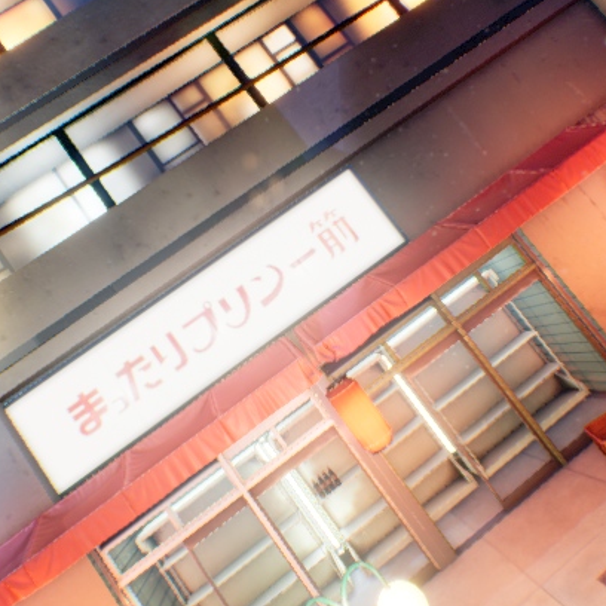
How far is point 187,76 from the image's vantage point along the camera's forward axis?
8.02 m

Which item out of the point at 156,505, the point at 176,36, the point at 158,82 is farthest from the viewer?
the point at 158,82

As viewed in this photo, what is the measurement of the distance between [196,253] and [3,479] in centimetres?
393

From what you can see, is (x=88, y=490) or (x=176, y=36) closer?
(x=88, y=490)

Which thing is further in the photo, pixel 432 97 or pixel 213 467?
pixel 432 97

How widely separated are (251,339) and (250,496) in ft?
7.03

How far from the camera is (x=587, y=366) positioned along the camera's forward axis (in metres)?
7.92

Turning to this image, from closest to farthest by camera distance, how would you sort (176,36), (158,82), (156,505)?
1. (156,505)
2. (176,36)
3. (158,82)

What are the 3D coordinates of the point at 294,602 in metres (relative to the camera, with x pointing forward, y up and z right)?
(8.04, -4.96, -0.15)

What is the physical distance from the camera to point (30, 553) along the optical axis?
5371 mm

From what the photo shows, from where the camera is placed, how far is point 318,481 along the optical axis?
27.3 ft

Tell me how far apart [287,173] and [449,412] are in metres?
5.05

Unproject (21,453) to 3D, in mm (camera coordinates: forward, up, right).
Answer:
(6297, -2006, -3763)

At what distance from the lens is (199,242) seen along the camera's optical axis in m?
6.80

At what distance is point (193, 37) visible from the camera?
730 cm

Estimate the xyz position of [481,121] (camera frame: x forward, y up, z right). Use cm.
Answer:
(761, 292, 286)

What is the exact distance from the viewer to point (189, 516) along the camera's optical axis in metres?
8.10

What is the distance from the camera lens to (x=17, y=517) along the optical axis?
6.20 metres

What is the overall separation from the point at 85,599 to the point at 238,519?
2.63m

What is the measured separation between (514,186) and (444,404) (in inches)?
144

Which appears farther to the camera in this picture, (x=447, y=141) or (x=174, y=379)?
(x=447, y=141)

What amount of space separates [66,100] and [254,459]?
650 centimetres

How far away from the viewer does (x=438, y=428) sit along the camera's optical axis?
8.57 meters
